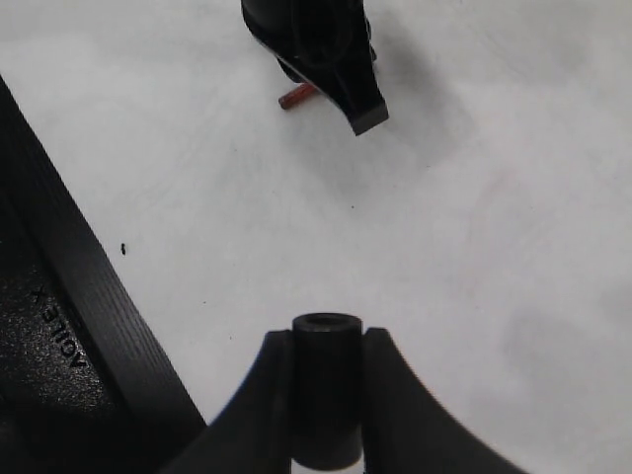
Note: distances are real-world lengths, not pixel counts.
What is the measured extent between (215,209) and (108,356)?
123mm

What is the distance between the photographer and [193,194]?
0.336 meters

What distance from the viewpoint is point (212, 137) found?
34.0 centimetres

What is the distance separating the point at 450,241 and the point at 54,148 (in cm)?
28.7

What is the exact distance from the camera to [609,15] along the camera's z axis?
1.008ft

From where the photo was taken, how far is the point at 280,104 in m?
0.334

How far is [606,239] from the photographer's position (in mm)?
293

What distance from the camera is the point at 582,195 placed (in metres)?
0.298

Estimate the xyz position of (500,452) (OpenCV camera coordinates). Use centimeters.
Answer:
(10.4, 13.9, 28.8)

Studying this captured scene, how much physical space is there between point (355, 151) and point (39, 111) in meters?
0.237

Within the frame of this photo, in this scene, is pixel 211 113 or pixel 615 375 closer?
pixel 615 375

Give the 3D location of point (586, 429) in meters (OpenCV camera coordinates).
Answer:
(0.152, 0.123, 0.282)

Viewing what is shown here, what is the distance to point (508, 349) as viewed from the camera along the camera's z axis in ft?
0.964

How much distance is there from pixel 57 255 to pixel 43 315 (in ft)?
0.139

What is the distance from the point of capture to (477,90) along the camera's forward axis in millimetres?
315

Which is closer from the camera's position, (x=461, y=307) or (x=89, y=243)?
(x=461, y=307)

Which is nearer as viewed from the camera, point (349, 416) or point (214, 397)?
point (349, 416)
